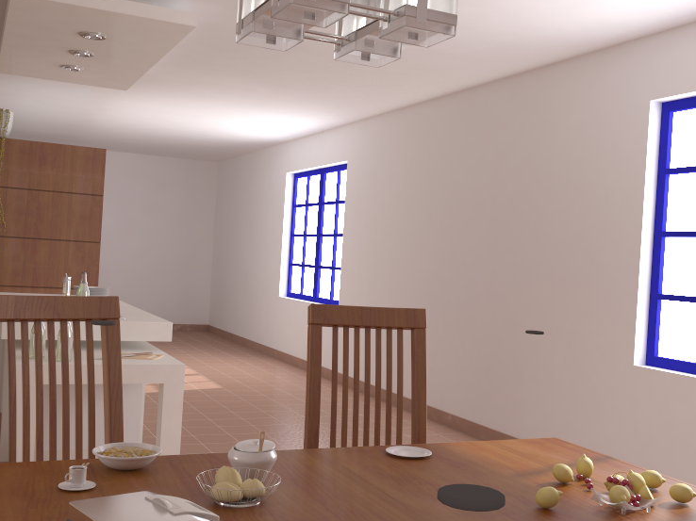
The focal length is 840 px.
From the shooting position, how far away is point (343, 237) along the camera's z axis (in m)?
8.08

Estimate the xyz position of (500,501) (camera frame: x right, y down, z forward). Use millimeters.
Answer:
(39, 62, 213)

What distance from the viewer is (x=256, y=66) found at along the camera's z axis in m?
5.88

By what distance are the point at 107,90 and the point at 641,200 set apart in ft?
15.3

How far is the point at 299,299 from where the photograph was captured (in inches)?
367

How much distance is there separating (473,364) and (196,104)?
353 centimetres

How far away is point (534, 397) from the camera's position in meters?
5.24

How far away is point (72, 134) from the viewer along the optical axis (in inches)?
403

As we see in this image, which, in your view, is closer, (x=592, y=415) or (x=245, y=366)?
(x=592, y=415)

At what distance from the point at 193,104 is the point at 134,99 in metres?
0.52

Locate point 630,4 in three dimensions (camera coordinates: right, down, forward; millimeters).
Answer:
(1361, -1236, 4004)

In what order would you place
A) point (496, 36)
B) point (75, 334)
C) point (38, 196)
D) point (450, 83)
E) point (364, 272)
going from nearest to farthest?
point (75, 334), point (496, 36), point (450, 83), point (38, 196), point (364, 272)

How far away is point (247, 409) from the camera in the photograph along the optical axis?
6.38m

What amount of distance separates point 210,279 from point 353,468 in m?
10.8

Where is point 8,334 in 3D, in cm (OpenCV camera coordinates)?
(-76, 17, 188)

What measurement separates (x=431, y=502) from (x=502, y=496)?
4.63 feet

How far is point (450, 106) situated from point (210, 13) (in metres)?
2.32

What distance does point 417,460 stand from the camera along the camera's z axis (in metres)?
1.90

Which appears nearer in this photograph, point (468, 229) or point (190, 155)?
point (468, 229)

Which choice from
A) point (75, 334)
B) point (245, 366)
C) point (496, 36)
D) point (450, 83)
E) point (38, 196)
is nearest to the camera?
point (75, 334)

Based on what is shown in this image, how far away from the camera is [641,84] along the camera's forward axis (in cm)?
453

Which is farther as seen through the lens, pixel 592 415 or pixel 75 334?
pixel 592 415

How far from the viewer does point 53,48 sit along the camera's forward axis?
203 inches
